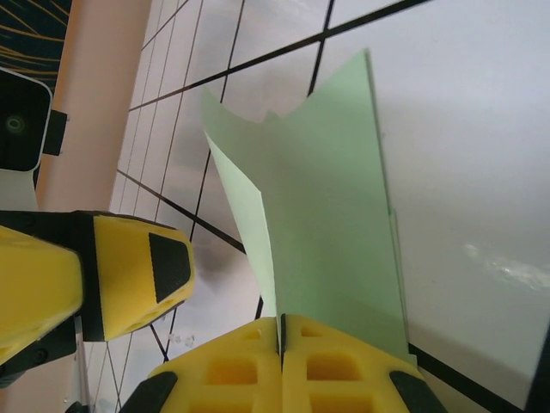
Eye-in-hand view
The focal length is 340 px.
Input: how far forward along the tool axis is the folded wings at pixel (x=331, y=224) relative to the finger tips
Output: 0.036 metres
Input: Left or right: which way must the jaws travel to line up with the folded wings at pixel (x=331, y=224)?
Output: Right
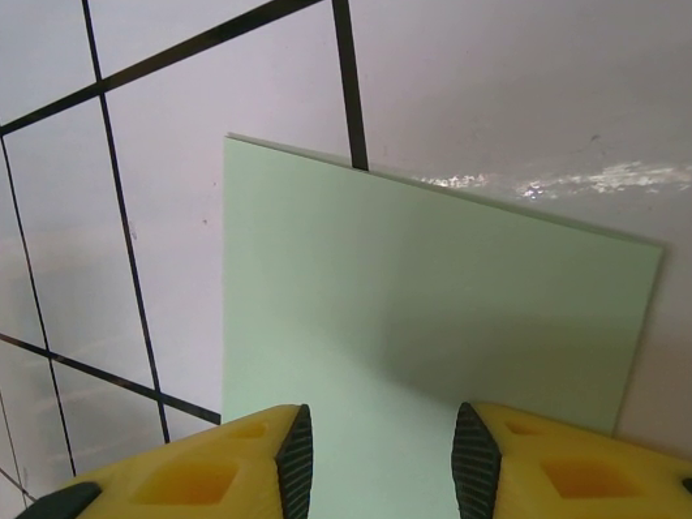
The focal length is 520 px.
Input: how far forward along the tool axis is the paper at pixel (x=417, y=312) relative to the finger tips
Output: 0.011 metres
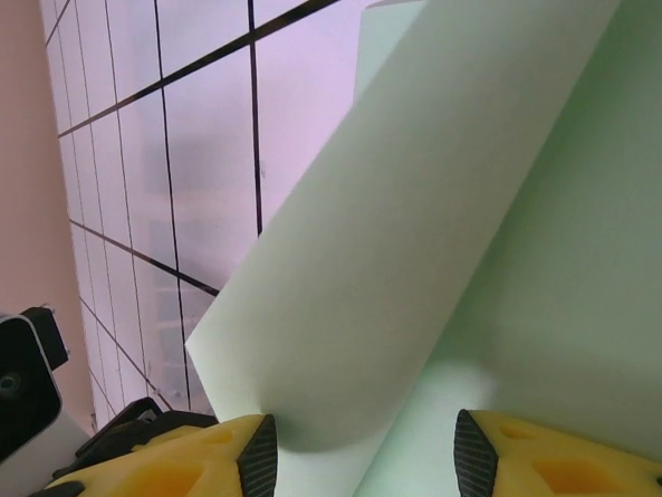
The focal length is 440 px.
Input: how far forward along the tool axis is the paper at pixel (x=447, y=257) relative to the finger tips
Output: 0.012 metres
